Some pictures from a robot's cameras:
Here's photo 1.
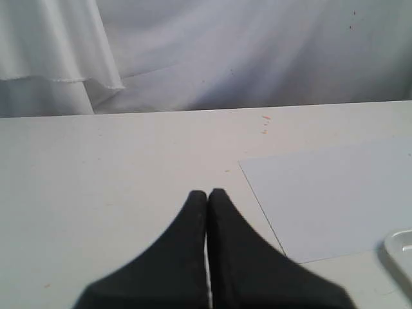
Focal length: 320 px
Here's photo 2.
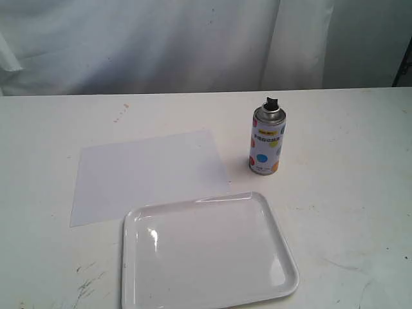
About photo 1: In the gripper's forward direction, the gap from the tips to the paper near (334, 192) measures 283mm.
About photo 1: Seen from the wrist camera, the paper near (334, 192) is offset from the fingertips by 176mm right.
